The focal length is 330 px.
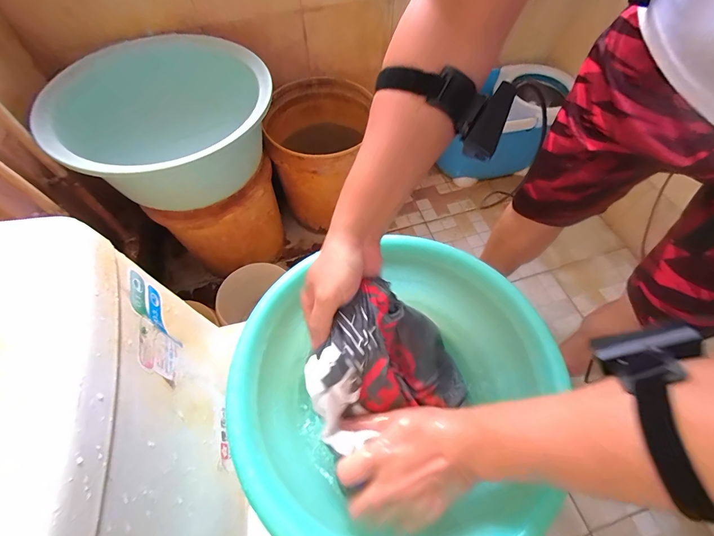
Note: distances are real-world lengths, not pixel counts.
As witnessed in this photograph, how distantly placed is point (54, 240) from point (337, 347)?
26.8 cm

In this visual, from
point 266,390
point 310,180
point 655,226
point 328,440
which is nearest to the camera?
point 328,440

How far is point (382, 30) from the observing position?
0.939 metres

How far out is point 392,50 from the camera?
1.055 ft

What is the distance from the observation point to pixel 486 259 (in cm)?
77.1

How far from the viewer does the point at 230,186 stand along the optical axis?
2.380 feet

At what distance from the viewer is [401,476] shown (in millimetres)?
301

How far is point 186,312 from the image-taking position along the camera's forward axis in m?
0.431

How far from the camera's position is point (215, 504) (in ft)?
1.220

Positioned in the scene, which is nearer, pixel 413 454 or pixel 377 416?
pixel 413 454

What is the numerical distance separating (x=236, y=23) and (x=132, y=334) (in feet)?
2.959

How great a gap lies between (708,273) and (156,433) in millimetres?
645

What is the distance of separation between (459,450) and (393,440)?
61 millimetres

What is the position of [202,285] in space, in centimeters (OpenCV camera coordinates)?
(-48.3, 5.5, 103.0)

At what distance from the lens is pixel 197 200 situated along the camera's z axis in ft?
2.301

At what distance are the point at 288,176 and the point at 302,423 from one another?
0.669m

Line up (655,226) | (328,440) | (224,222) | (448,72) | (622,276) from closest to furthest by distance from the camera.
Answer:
(448,72) → (328,440) → (655,226) → (224,222) → (622,276)

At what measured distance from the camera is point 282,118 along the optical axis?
3.262 ft

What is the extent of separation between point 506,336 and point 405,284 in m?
0.147

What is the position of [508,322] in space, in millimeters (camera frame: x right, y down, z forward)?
(190, 68, 414)

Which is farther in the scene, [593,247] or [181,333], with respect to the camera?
[593,247]

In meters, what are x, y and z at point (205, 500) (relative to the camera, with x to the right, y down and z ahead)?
(-0.162, 0.249, 0.353)

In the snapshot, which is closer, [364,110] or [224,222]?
[224,222]
